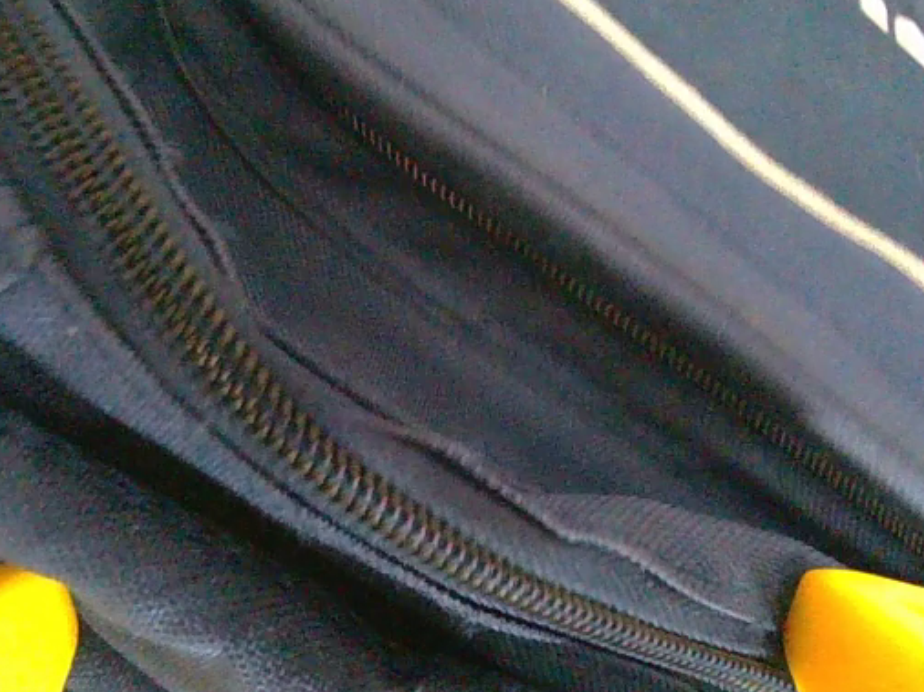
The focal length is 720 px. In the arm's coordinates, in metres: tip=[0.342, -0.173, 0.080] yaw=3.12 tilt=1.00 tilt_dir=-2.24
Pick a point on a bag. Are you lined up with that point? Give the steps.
Bag: pixel (342, 451)
Going straight down, the gripper lands at: (430, 603)
Offset right in the image ≈ -0.019 m
Offset up in the image ≈ 0.018 m
Image right, in the arm's axes = (cos(yaw), sin(yaw)) = (cos(3.12), sin(3.12)) = (-1.000, 0.022)
Image up, in the arm's axes = (-sin(yaw), cos(yaw)) = (-0.022, -1.000)
Move = offset right × image right + offset up × image up = -0.019 × (-1.000, 0.022) + 0.018 × (-0.022, -1.000) = (0.019, -0.018) m
Goal = tip + move = (0.342, -0.173) + (0.019, -0.018) = (0.361, -0.191) m
Length of the move = √(0.019² + (-0.018)²) = 0.026 m
Lined up (within 0.02 m)? 0.026 ≥ 0.02, so no
